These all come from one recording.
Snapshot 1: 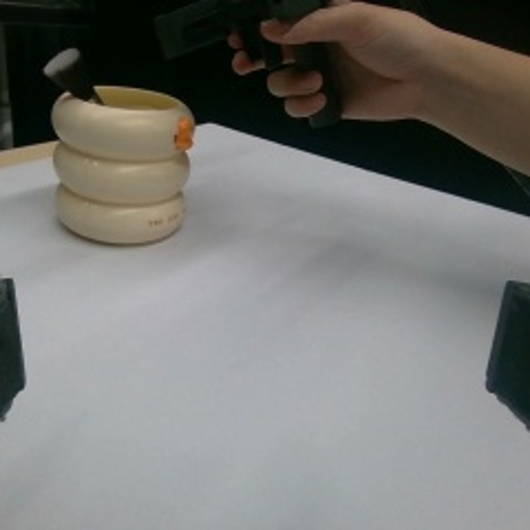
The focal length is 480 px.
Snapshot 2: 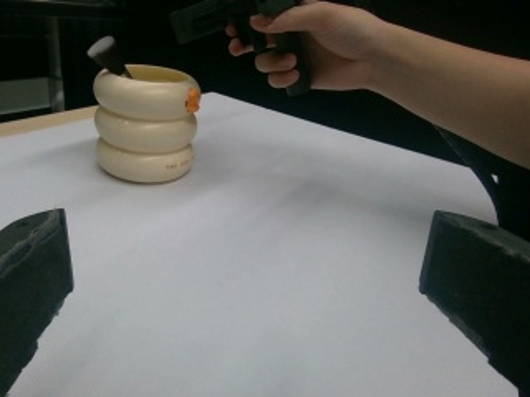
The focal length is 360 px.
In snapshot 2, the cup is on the left.
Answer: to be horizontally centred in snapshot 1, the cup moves right.
